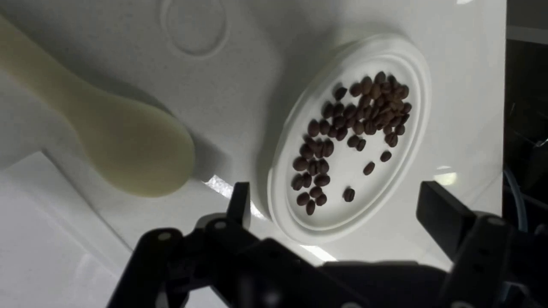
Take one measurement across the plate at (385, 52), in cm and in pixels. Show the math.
True span ≈ 14.2 cm
Opposite edges: (289, 237), (409, 42)
Span in the image = sqrt((409 - 289)^2 + (237 - 42)^2) = 229 px
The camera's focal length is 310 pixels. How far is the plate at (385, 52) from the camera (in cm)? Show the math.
Distance from the camera = focal length * true span / span in the image = 310 * 14.2 / 229 = 19.2 cm
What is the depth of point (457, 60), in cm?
26.2
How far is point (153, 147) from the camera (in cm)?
13.4
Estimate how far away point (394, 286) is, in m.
0.087
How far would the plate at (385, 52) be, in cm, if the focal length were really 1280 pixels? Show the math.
Distance from the camera = focal length * true span / span in the image = 1280 * 14.2 / 229 = 79.4 cm
